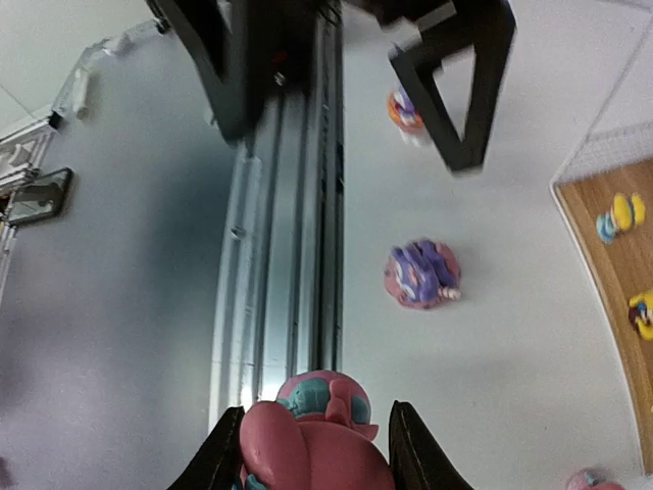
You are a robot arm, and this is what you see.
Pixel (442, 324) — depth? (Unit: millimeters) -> Around 272 millimeters.
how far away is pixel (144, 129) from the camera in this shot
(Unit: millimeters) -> Somewhere near 434 millimeters.
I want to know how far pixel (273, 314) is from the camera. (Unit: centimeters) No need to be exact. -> Maybe 29 centimeters.
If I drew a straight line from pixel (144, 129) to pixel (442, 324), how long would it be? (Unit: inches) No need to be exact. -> Estimated: 18 inches.
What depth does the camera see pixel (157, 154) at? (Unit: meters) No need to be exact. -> Somewhere near 0.41 meters.
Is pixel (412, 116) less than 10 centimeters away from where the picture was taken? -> no
